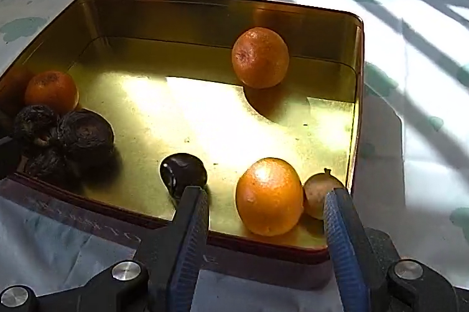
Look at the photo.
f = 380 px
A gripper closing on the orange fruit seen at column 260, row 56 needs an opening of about 1.6 inches.
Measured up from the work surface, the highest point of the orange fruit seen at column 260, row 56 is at 1.4 inches.
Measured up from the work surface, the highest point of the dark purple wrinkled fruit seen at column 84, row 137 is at 1.2 inches.
